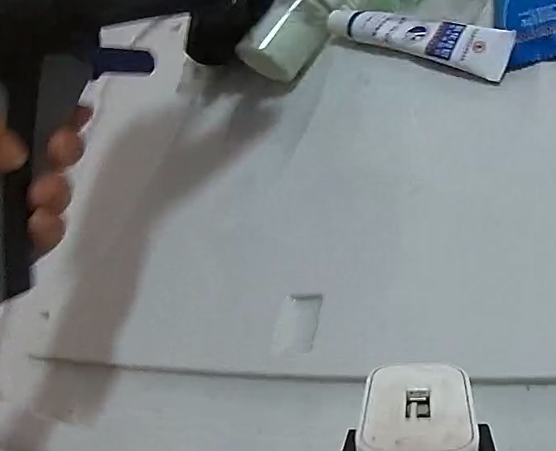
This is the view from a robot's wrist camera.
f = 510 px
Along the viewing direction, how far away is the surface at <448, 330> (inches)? The surface at <448, 330> sits about 6.3 inches away.
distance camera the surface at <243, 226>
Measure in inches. 9.8 inches.
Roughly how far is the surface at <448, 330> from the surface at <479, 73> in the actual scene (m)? That's roughly 0.126 metres.
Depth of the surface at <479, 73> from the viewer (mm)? Looks like 216 millimetres.
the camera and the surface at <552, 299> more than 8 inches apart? No
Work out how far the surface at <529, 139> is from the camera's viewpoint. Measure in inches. 7.2 inches from the camera.
